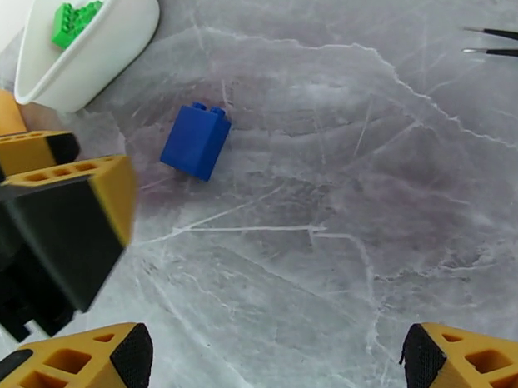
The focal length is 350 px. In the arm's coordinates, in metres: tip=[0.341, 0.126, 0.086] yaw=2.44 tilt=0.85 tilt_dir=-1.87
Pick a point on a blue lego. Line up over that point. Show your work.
Blue lego: at (199, 131)
Going straight down, the gripper lands at: (345, 312)
Gap right in the image ≈ -0.078 m
Gap up in the image ≈ 0.102 m
Image right, in the arm's axes = (cos(yaw), sin(yaw)) = (cos(2.44), sin(2.44)) = (-0.764, 0.645)
Image up, in the arm's axes = (-sin(yaw), cos(yaw)) = (-0.645, -0.764)
Move = gap right * image right + gap up * image up = -0.078 * (-0.764, 0.645) + 0.102 * (-0.645, -0.764) = (-0.006, -0.128) m
Target = tip + move = (0.341, 0.126) + (-0.006, -0.128) = (0.335, -0.002) m
Length of the move = sqrt((-0.006)^2 + (-0.128)^2) = 0.128 m
Lined up already (within 0.02 m)? 0.128 >= 0.02, so no
